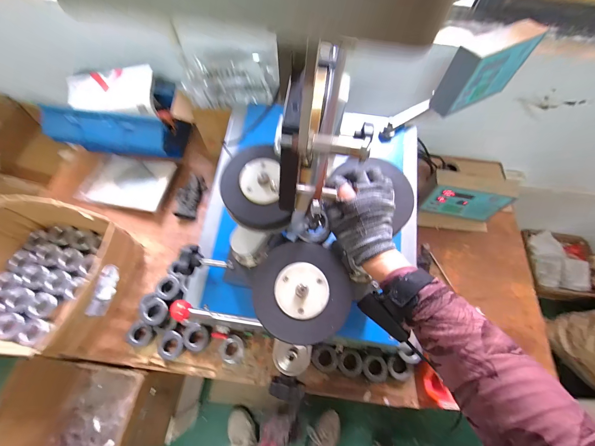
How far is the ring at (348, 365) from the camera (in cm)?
66.4
